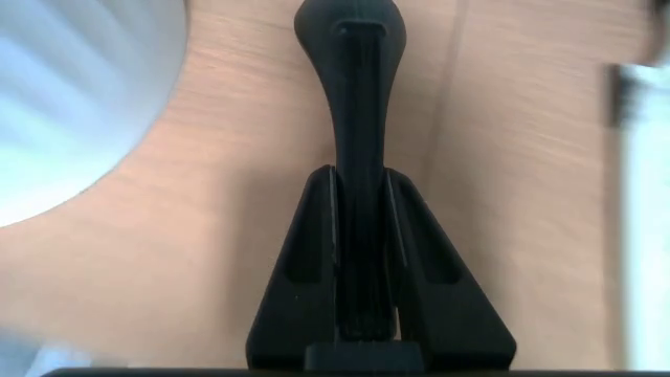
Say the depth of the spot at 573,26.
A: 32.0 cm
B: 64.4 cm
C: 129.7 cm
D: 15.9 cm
D: 15.9 cm
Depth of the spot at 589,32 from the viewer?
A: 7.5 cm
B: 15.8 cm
B: 15.8 cm
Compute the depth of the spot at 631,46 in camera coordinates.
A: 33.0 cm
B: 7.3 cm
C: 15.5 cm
C: 15.5 cm
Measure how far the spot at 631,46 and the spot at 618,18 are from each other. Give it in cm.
1.6 cm
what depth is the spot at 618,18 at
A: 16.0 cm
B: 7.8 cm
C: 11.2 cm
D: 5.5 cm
A: 16.0 cm
